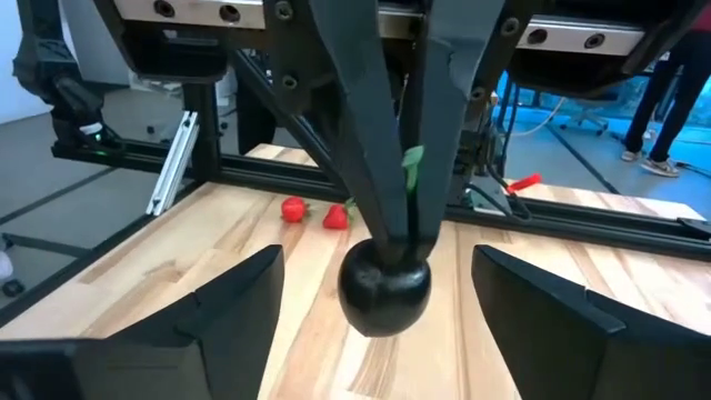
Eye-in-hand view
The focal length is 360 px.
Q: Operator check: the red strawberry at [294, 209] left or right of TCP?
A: left
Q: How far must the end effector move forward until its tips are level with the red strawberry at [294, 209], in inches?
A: approximately 12.9 inches
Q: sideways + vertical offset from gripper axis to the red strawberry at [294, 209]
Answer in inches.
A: 3.4 inches to the left, then 4.7 inches down
